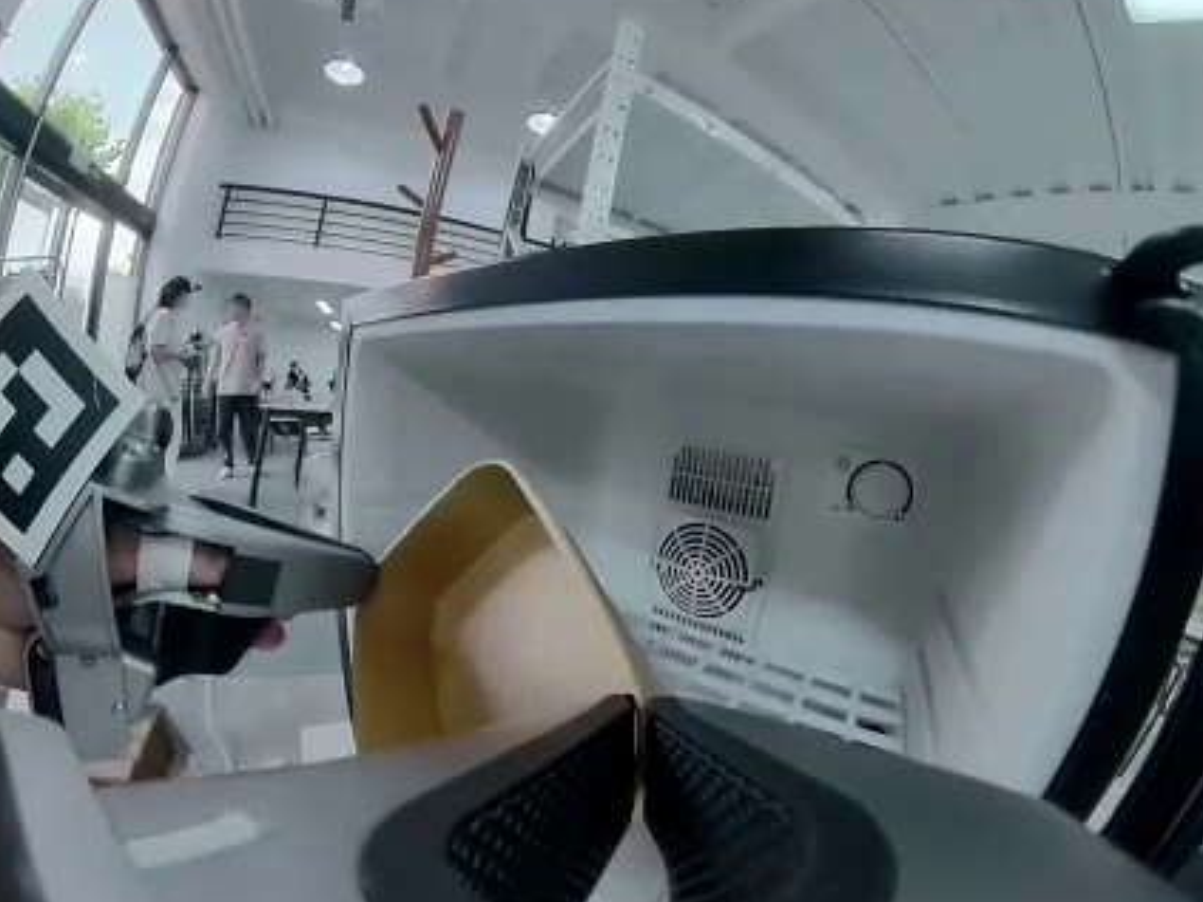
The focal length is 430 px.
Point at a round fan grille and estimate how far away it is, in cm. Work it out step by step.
Location: (706, 573)
Edges: (667, 535), (738, 606)
Size in pixels = √((738 - 667)² + (606 - 535)²) = 100 px
True size ≈ 8.2 cm
Distance = focal length · true size / size in pixels = 430 · 8.2 / 100 = 35.3 cm
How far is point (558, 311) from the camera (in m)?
0.148
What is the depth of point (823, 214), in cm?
103.2
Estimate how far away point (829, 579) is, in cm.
30.4
